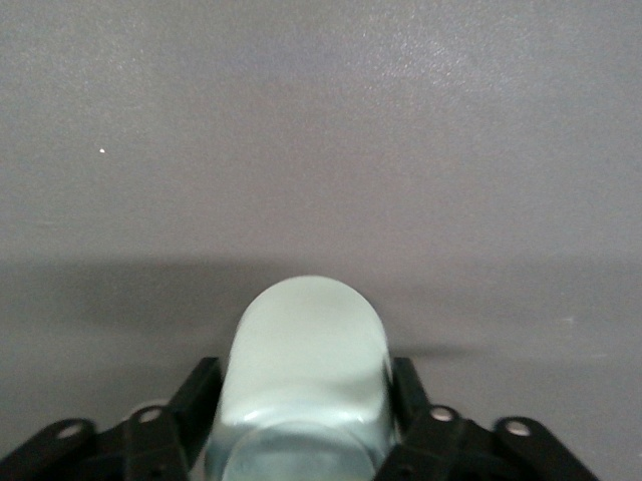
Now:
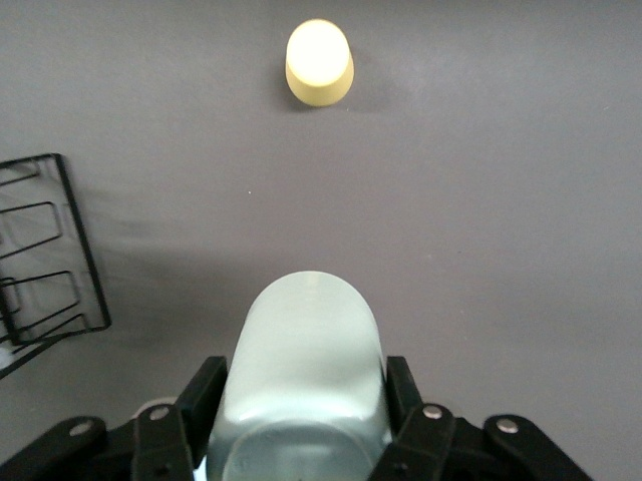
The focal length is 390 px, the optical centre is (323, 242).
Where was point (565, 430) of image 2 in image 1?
out of view
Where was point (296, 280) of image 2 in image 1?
moved
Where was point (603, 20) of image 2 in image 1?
out of view
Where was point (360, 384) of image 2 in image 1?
moved
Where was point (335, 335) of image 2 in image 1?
moved
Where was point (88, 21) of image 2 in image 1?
out of view
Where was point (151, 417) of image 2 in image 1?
on the gripper
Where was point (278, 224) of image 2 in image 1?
[186, 230]
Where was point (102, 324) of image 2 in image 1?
out of view
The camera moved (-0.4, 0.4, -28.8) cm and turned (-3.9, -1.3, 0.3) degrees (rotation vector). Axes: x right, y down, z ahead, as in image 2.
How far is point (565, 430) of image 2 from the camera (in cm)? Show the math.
In image 1: out of view, so can't triangulate
Depth by eye ≈ 52.5 cm
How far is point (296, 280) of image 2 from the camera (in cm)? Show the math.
In image 1: it moved, so can't triangulate
Depth by eye ≈ 19.1 cm
